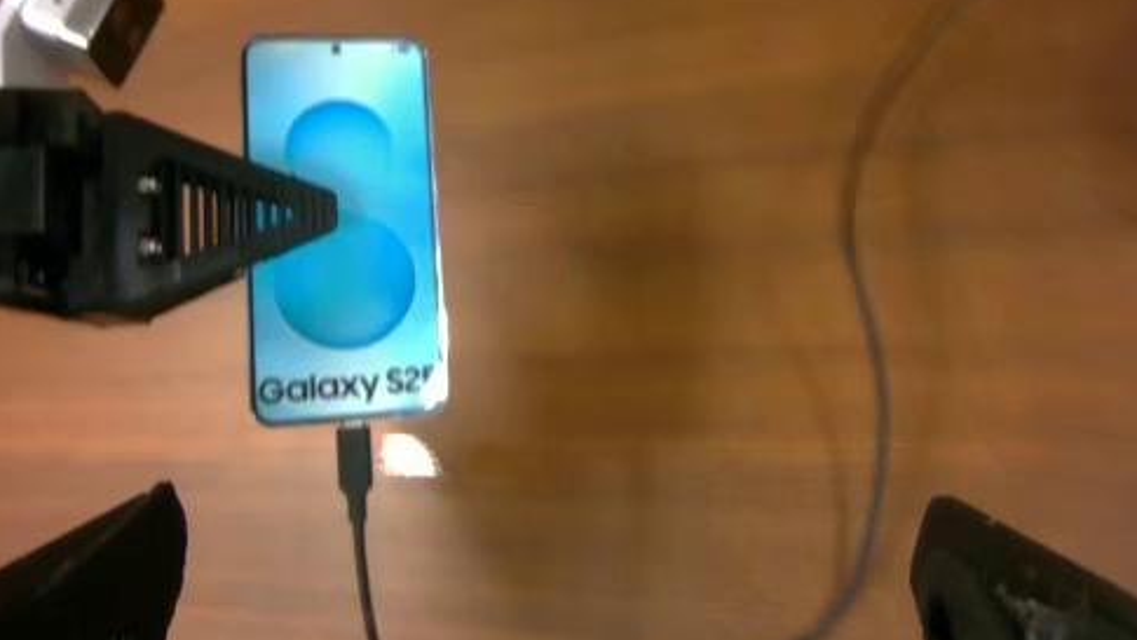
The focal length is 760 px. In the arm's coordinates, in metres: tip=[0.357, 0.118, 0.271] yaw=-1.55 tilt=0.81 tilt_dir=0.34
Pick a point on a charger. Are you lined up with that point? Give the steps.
Charger: pixel (362, 540)
Going straight down, the gripper lands at: (743, 522)
Offset right in the picture ≈ -0.198 m
Offset up in the picture ≈ -0.011 m
Picture right, in the arm's axes = (cos(yaw), sin(yaw)) = (cos(-1.55), sin(-1.55)) = (0.021, -1.000)
Picture up, in the arm's axes = (-sin(yaw), cos(yaw)) = (1.000, 0.021)
Move = offset right × picture right + offset up × picture up = -0.198 × (0.021, -1.000) + (-0.011) × (1.000, 0.021) = (-0.015, 0.198) m
Target = tip + move = (0.357, 0.118) + (-0.015, 0.198) = (0.342, 0.316) m
Distance to move = √((-0.015)² + 0.198²) = 0.199 m
Lined up (within 0.02 m)? 0.199 ≥ 0.02, so no
